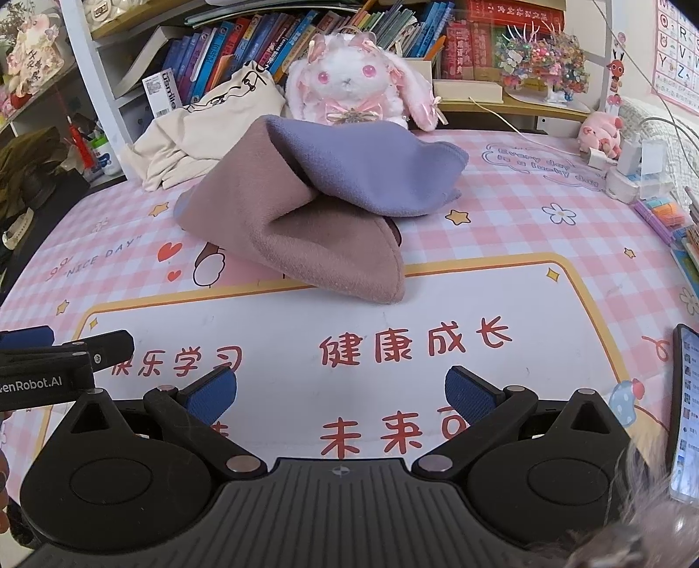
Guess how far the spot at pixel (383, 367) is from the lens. about 215 mm
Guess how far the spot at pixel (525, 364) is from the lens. about 197 mm
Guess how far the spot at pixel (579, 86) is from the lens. about 403 mm
